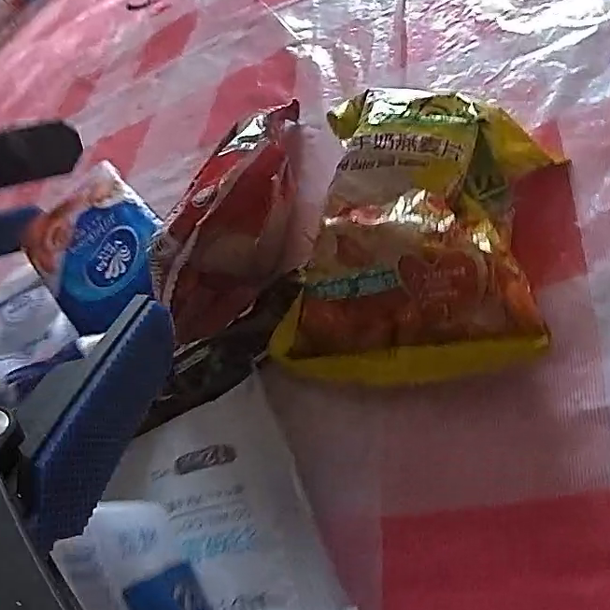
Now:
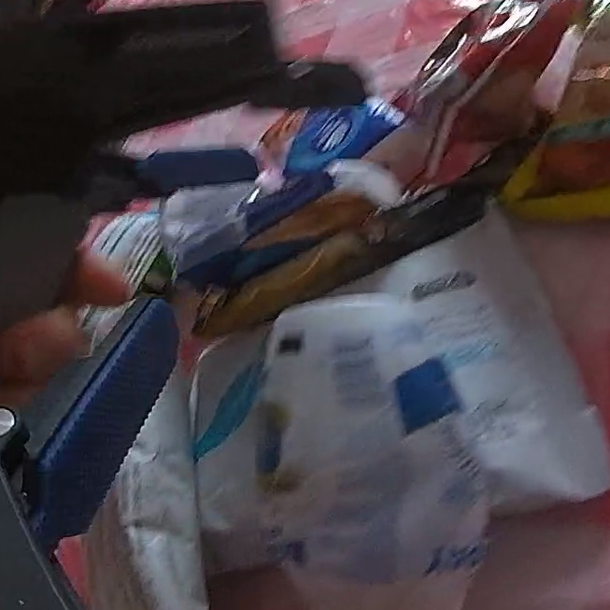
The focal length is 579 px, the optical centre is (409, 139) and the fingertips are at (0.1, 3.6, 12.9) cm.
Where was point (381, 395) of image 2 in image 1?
[114, 605]
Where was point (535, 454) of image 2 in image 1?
out of view
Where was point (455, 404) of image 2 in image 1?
[198, 609]
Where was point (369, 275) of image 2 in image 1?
[135, 440]
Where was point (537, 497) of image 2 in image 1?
out of view
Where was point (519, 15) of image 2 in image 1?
[264, 144]
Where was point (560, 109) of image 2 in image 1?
[313, 258]
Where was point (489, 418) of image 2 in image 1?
out of view
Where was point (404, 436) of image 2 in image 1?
out of view
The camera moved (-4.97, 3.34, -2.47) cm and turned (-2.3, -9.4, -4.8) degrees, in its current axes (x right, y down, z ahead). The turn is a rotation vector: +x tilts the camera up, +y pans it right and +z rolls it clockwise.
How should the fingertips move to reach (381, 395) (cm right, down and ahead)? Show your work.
Match in image 1: (114, 605)
Lens distortion: too large to triangulate
Estimated depth ≈ 13.0 cm
Right of the camera ≈ -0.7 cm
Down from the camera ≈ 6.2 cm
From the fingertips = (right, down, depth) - fingertips = (-0.7, 6.2, 13.0) - (0.1, 3.6, 12.9) = (-0.8, 2.6, 0.1) cm
Is that point where the fingertips would close? no
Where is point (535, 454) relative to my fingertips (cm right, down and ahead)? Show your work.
Match in image 1: out of view, so can't triangulate
Estimated depth ≈ 12.1 cm
Right of the camera ≈ 3.0 cm
Down from the camera ≈ 7.5 cm
From the fingertips = (right, down, depth) - fingertips = (3.0, 7.5, 12.1) - (0.1, 3.6, 12.9) = (2.9, 3.9, -0.8) cm
Is that point where the fingertips would close? no
